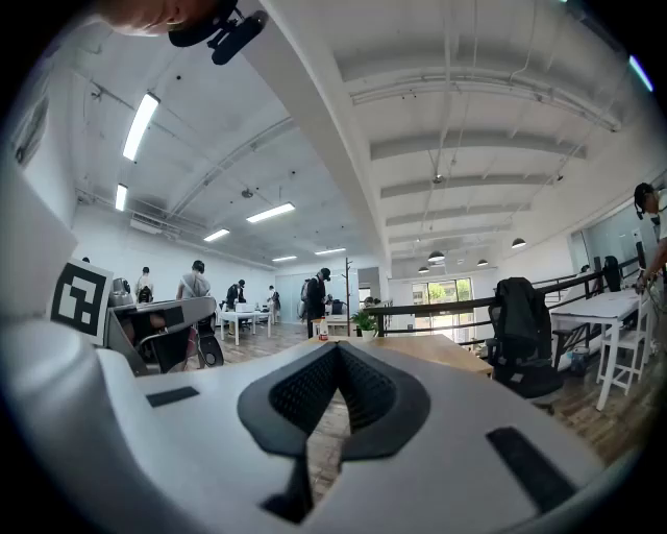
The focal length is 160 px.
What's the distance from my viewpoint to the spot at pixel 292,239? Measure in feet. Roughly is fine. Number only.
22
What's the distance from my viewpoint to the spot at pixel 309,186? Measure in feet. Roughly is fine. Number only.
12
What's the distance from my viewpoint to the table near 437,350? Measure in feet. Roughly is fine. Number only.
3
